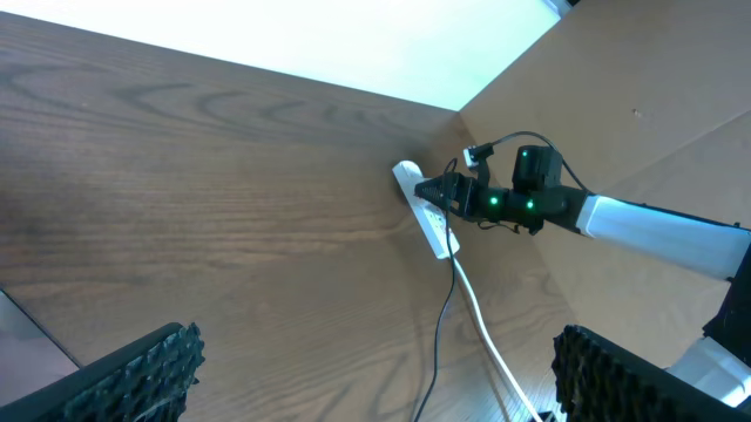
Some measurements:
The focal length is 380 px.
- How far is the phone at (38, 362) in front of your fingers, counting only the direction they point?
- approx. 148 mm
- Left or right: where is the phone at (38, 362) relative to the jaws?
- left
